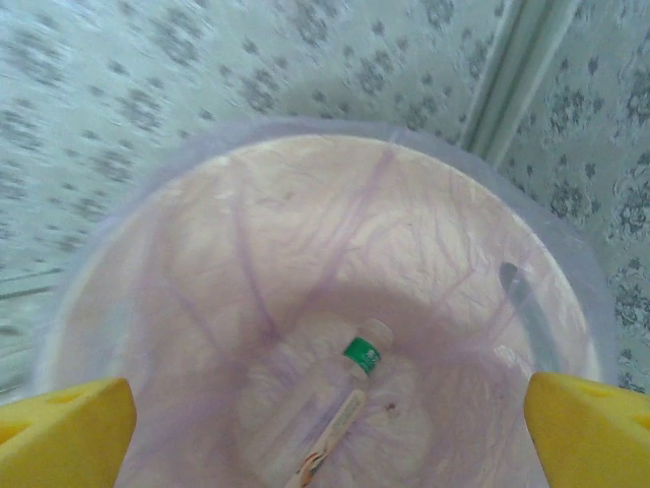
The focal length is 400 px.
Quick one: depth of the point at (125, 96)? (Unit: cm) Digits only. 36.3
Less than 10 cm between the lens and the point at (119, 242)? nope
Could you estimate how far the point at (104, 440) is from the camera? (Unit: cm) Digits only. 8.3
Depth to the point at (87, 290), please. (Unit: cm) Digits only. 20.6
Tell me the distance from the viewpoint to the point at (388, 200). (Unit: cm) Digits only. 28.1
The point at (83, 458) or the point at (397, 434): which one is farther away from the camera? point at (397, 434)
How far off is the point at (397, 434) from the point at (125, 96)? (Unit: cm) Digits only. 44.0
